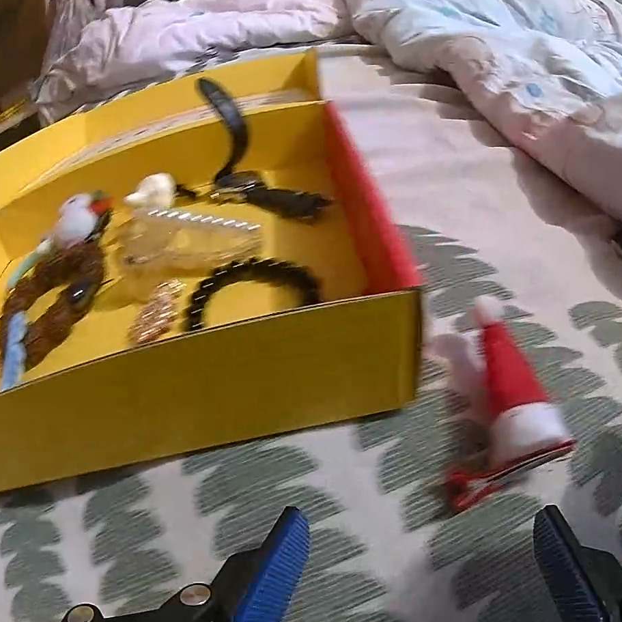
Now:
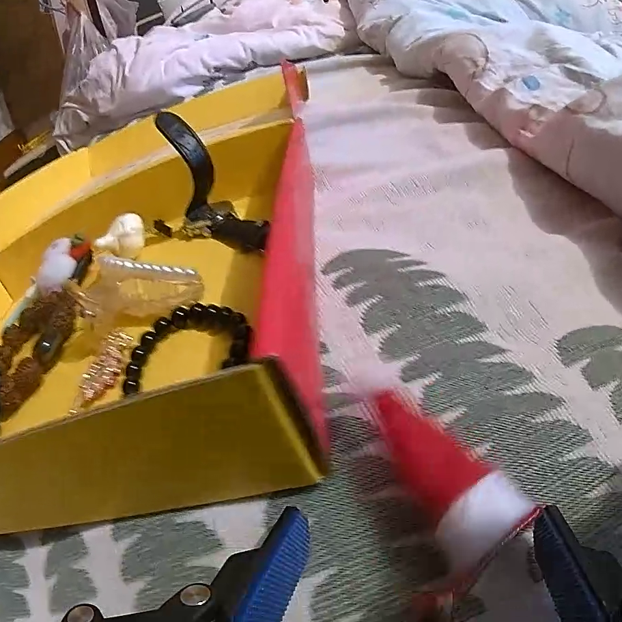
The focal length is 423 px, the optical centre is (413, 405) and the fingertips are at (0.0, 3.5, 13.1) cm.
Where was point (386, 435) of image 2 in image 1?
[453, 372]
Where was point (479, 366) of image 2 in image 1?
[513, 325]
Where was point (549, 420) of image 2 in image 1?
[572, 368]
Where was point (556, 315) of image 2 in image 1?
[564, 290]
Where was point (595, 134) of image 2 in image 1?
[594, 143]
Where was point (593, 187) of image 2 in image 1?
[588, 188]
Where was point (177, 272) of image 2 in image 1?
[235, 225]
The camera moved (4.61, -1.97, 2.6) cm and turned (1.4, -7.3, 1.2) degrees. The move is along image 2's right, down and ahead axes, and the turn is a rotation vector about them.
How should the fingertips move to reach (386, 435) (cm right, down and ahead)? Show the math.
In image 1: (453, 372)
Lens distortion: small
Without the rotation = (453, 372) rotated by (-1.4, 7.3, -1.2) degrees = (508, 380)
Parallax in x = 508 - 386 = 122 px
Pixels from centre = 508 - 413 = 95 px
Depth = (focal length * move right - pixels from centre * move ahead) / parallax = (423 * 4.61 - 95 * 2.6) / 122 = (1950.03 - 247) / 122 = 1703.03 / 122 = 14.0 cm
Right of the camera = (x - centre x) * depth / focal length = (386 - 413) * 14.0 / 423 = -0.9 cm
Down from the camera = (y - centre y) * depth / focal length = (435 - 405) * 14.0 / 423 = 1.0 cm
Offset = (right, down, depth) - fingertips = (-0.9, 1.0, 14.0) - (0.0, 3.5, 13.1) = (-0.9, -2.5, 0.9) cm
Would closing now pinch that exact spot? no
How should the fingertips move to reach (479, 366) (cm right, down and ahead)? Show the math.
In image 1: (513, 325)
Lens distortion: small
Without the rotation = (513, 325) rotated by (-1.4, 7.3, -1.2) degrees = (570, 330)
Parallax in x = 570 - 479 = 91 px
Pixels from centre = 570 - 413 = 157 px
Depth = (focal length * move right - pixels from centre * move ahead) / parallax = (423 * 4.61 - 157 * 2.6) / 91 = (1950.03 - 408.2) / 91 = 1541.83 / 91 = 16.9 cm
Right of the camera = (x - centre x) * depth / focal length = (479 - 413) * 16.9 / 423 = 2.6 cm
Down from the camera = (y - centre y) * depth / focal length = (366 - 405) * 16.9 / 423 = -1.6 cm
Offset = (right, down, depth) - fingertips = (2.6, -1.6, 16.9) - (0.0, 3.5, 13.1) = (2.6, -5.1, 3.8) cm
Would closing now pinch that exact spot? no
